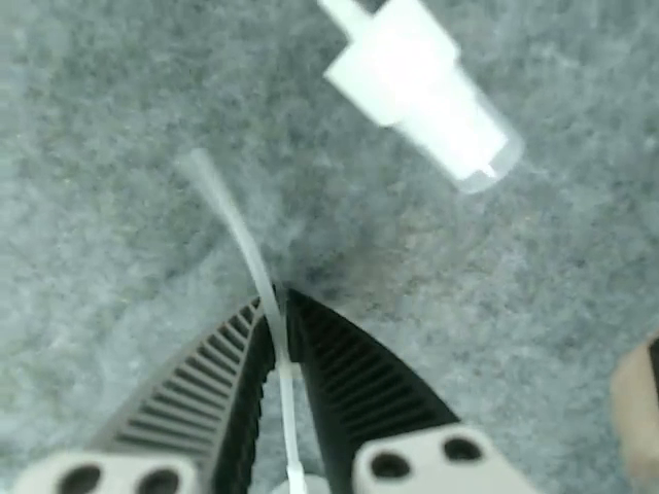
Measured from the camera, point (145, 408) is 0.088 meters away.
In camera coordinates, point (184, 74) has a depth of 0.119 meters.
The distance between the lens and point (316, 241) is 0.128 meters.
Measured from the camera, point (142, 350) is 0.138 meters away.
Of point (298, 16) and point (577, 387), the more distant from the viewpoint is point (577, 387).
